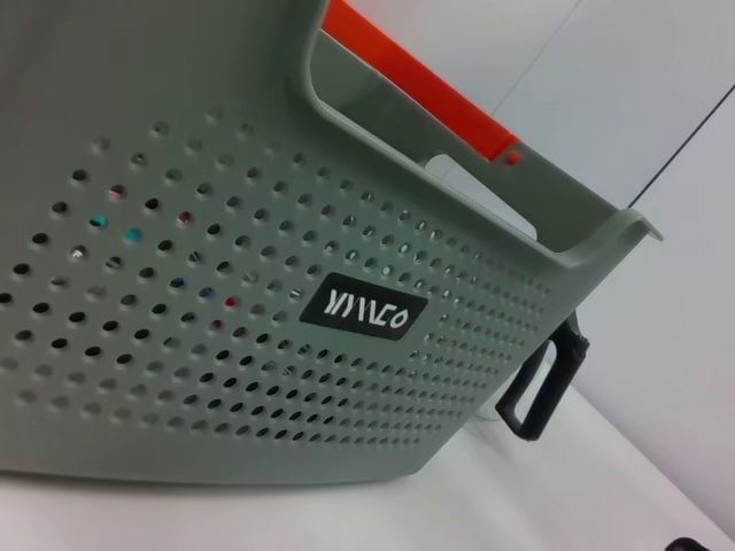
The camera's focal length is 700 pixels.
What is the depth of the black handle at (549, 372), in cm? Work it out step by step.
True size ≈ 9.2 cm
Endpoints: (511, 429), (578, 330)
Apparent size = √((578 - 511)² + (429 - 330)²) = 120 px
Depth = focal length × true size / apparent size = 700 × 9.2 / 120 = 53.7 cm
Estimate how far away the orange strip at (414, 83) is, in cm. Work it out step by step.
True size ≈ 2.2 cm
Endpoints: (407, 93), (427, 68)
Apparent size = √((427 - 407)² + (93 - 68)²) = 32 px
Depth = focal length × true size / apparent size = 700 × 2.2 / 32 = 48.1 cm
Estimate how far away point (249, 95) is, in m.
0.179
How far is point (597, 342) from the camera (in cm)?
93.7
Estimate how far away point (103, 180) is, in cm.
17.5
